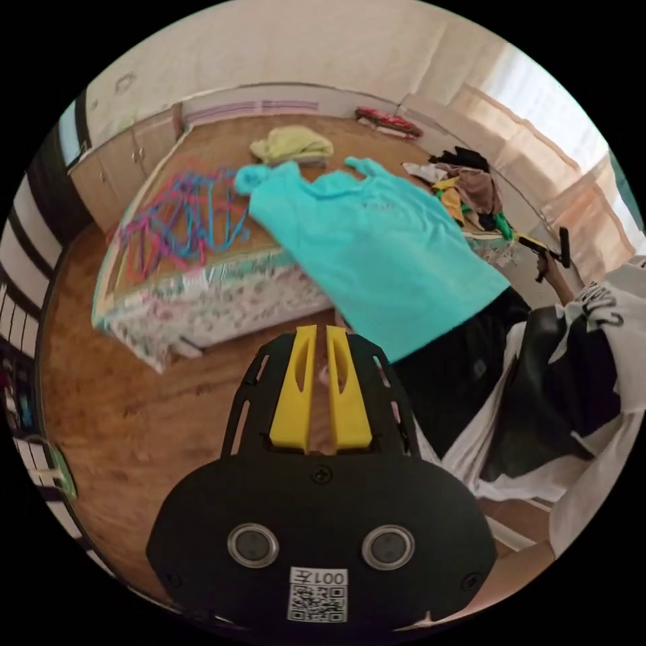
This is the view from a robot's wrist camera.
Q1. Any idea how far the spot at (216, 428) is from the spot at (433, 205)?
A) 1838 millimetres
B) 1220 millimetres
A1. B

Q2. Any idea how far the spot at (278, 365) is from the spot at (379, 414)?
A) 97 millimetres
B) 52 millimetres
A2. B

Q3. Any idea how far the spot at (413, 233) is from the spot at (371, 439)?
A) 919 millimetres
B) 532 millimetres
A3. B

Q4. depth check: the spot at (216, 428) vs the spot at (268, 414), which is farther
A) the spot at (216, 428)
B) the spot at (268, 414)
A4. A

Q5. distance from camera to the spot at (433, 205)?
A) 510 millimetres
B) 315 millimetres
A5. A

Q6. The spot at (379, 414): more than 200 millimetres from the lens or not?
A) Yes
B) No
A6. B

